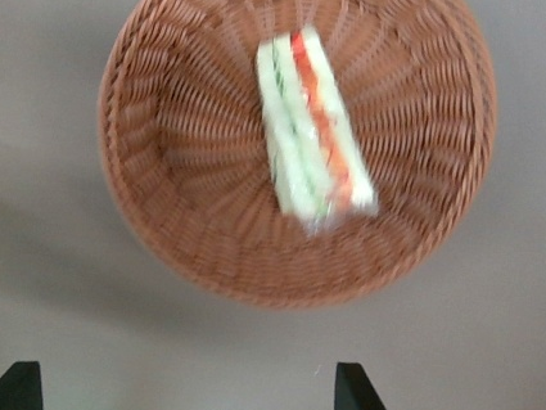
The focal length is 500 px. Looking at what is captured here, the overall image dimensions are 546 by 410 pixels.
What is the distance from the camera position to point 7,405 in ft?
0.388

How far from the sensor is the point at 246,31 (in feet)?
1.255

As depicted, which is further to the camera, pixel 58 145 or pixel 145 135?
pixel 58 145

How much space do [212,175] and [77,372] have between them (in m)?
0.296

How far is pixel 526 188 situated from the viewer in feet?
1.479

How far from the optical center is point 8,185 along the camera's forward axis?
1.474ft

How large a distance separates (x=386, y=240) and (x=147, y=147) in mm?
217

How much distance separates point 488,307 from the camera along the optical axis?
1.648ft

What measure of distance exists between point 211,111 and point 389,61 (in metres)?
0.145

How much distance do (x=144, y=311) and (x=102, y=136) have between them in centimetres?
21.4

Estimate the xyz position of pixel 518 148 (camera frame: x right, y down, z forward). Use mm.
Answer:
(205, -47, 436)

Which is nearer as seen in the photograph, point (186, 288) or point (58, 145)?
point (58, 145)

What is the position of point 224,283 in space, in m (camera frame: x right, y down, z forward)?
(-0.043, 0.068, 0.427)

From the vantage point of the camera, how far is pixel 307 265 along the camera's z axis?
1.472 ft

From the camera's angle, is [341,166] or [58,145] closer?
[341,166]

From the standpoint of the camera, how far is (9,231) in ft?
1.540

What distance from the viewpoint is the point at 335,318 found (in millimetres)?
509
